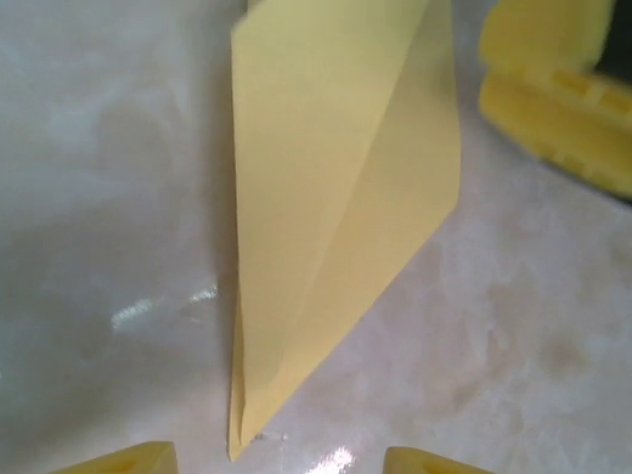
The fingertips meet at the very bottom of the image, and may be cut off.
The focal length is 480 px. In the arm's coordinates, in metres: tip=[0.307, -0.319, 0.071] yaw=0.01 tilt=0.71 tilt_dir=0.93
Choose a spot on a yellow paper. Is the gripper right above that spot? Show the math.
Yellow paper: at (346, 118)
Going straight down, the gripper lands at: (192, 420)
Offset right in the image ≈ 0.054 m
Offset up in the image ≈ 0.105 m
Image right, in the arm's axes = (cos(yaw), sin(yaw)) = (cos(0.01), sin(0.01)) = (1.000, 0.010)
Image up, in the arm's axes = (-sin(yaw), cos(yaw)) = (-0.010, 1.000)
Move = offset right · image right + offset up · image up = 0.054 · (1.000, 0.010) + 0.105 · (-0.010, 1.000) = (0.053, 0.106) m
New position = tip + move = (0.307, -0.319) + (0.053, 0.106) = (0.360, -0.213) m
Distance to move = √(0.053² + 0.106²) = 0.119 m
Lined up (within 0.02 m)? 0.119 ≥ 0.02, so no
